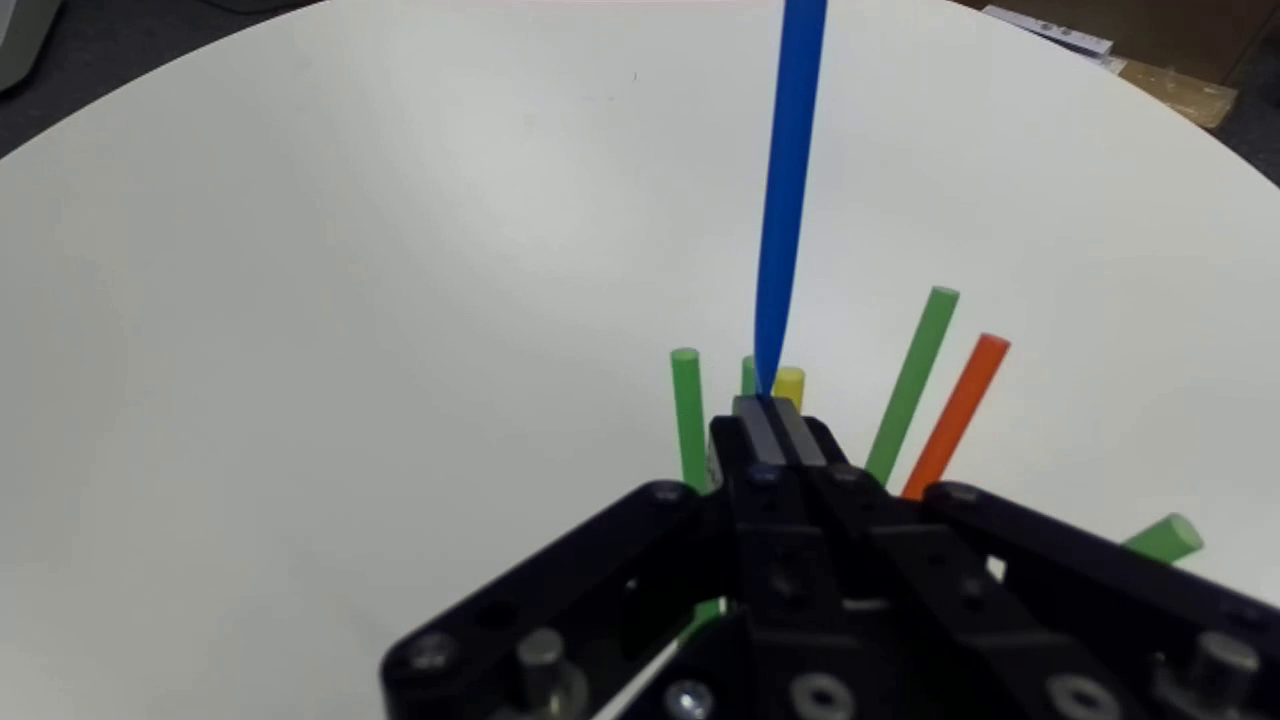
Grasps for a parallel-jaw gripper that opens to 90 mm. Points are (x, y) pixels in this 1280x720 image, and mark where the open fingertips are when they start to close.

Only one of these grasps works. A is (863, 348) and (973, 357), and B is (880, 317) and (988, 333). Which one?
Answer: B

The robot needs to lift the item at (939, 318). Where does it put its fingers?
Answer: [[897, 324], [959, 345]]

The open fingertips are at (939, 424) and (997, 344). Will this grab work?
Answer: Yes

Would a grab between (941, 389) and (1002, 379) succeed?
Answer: Yes

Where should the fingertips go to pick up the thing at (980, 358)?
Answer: [[936, 369], [1003, 399]]

